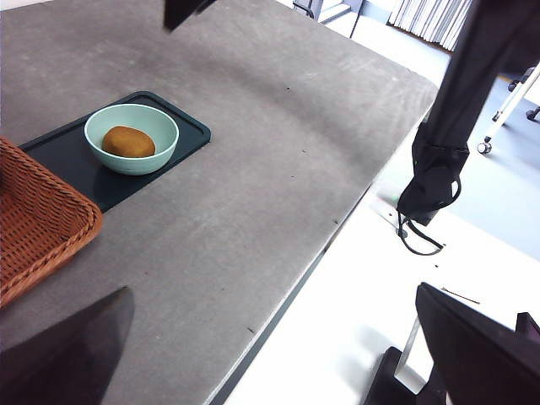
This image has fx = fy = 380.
Q1. my fingertips and the bowl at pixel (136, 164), less than 20 centimetres apart?
A1. no

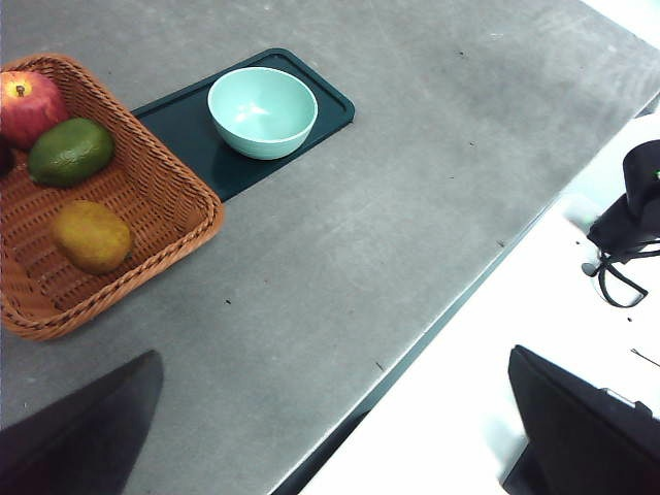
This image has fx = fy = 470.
Q2. my fingertips and the yellow-brown fruit, less than 16 centimetres apart?
A2. no

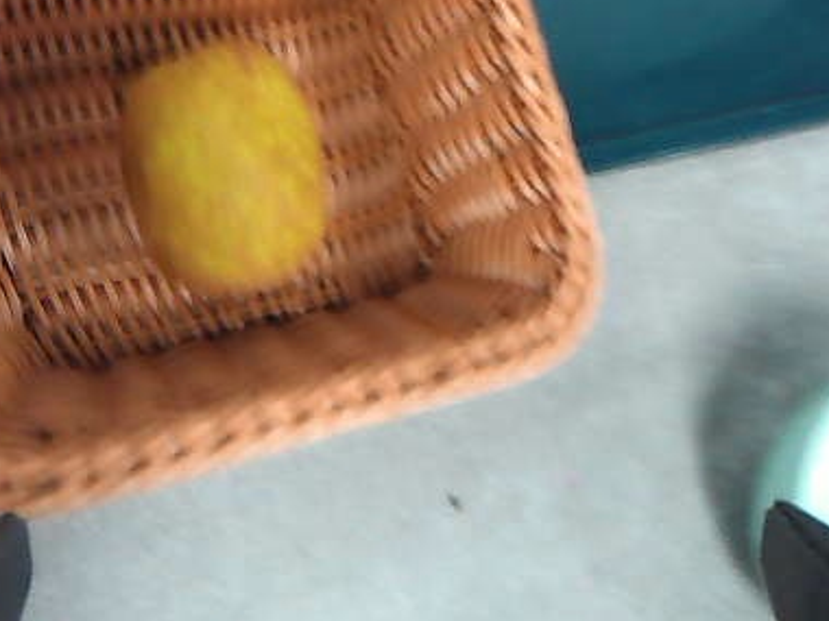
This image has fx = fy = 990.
Q3. my fingertips and the wicker basket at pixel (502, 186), less than 30 centimetres apart?
A3. yes

